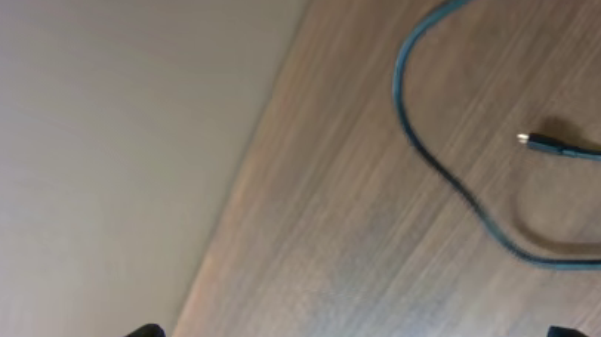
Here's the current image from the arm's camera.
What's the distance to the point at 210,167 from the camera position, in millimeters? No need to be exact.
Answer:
Roughly 544 millimetres
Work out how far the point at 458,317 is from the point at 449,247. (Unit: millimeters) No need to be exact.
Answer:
Roughly 48 millimetres
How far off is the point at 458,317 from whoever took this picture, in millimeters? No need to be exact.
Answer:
Roughly 318 millimetres
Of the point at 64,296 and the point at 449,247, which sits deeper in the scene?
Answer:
The point at 64,296
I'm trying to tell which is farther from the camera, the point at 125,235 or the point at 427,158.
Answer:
The point at 125,235
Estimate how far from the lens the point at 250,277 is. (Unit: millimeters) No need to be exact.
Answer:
Roughly 517 millimetres
